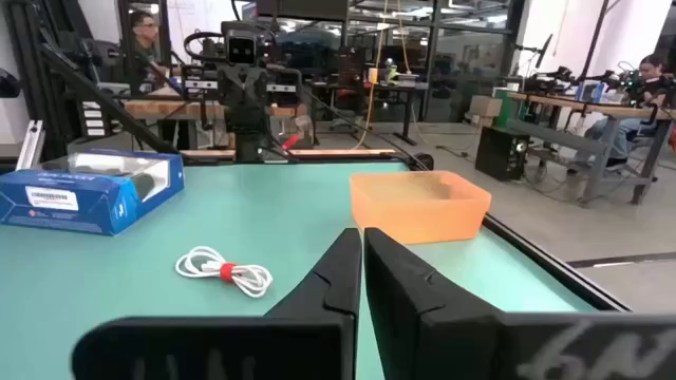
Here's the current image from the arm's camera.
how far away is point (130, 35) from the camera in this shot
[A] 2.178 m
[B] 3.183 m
A
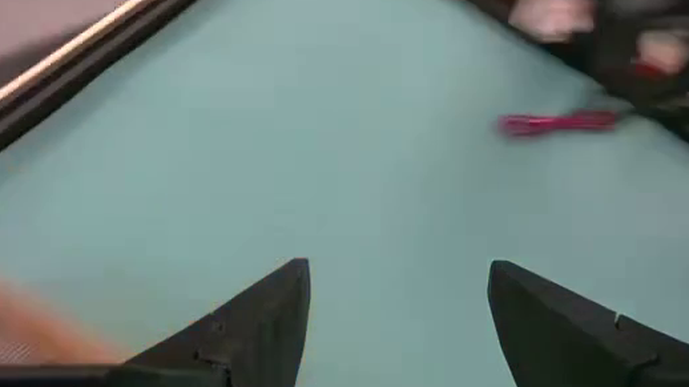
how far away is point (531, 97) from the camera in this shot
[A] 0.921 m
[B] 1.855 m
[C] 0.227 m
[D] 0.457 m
D
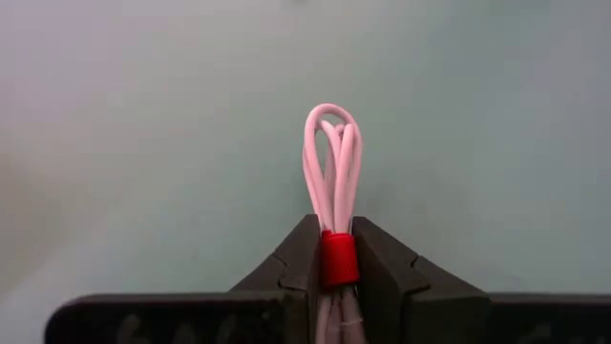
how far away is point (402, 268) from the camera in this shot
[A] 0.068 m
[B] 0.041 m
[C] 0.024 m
A
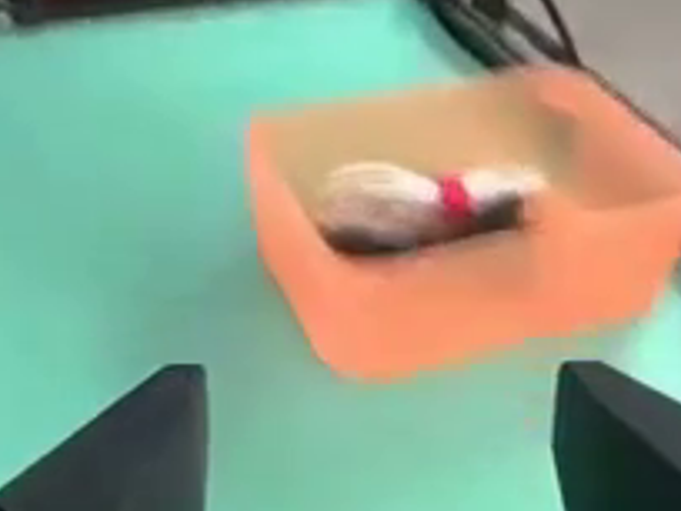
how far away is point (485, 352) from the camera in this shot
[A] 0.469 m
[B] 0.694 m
A
